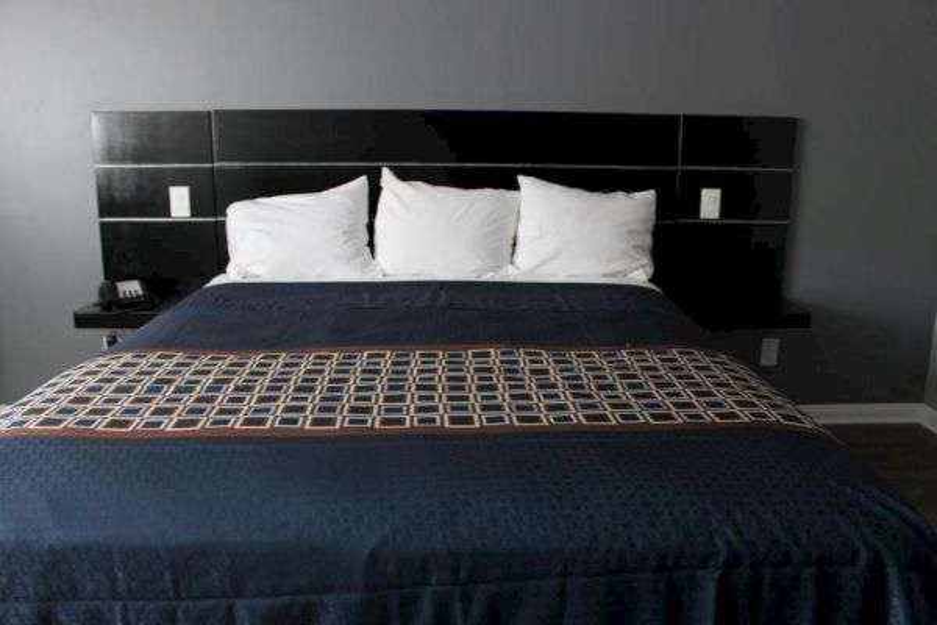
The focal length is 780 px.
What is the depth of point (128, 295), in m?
2.816
